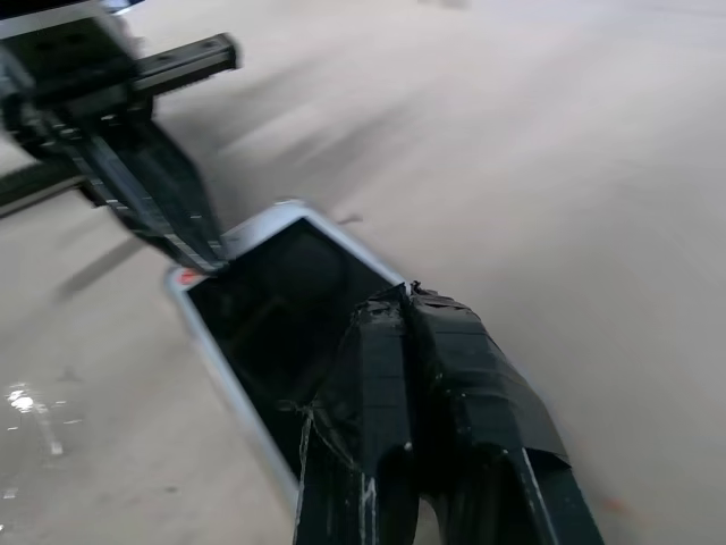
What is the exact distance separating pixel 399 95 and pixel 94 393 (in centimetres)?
17.1

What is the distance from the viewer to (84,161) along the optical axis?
14.1 centimetres

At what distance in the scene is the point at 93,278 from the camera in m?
0.165

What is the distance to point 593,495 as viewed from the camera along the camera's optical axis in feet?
0.274

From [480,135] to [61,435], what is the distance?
0.171 m

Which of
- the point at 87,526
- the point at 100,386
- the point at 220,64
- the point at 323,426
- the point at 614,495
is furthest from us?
the point at 220,64

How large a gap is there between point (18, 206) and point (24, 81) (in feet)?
0.138

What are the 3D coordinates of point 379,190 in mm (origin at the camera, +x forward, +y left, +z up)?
(167, -8, 31)

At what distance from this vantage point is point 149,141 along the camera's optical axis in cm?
15.4

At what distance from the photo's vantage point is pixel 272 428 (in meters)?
0.109

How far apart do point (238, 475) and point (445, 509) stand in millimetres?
58

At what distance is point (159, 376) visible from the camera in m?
0.131

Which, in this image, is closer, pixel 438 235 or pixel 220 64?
pixel 438 235

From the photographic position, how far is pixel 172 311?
0.144 meters

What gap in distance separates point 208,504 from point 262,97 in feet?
0.654

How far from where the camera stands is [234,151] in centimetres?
20.6

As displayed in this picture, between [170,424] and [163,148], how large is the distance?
0.093 meters

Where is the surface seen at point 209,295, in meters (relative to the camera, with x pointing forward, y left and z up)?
(0.142, 0.047, -0.007)

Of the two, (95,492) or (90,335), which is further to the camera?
(90,335)

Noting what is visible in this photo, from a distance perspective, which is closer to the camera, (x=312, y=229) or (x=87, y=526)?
(x=87, y=526)

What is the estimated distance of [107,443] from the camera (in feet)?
0.394

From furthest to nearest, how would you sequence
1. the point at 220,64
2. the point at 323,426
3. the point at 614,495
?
the point at 220,64
the point at 614,495
the point at 323,426

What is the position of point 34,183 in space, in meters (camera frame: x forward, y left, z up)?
(0.156, 0.114, 0.031)
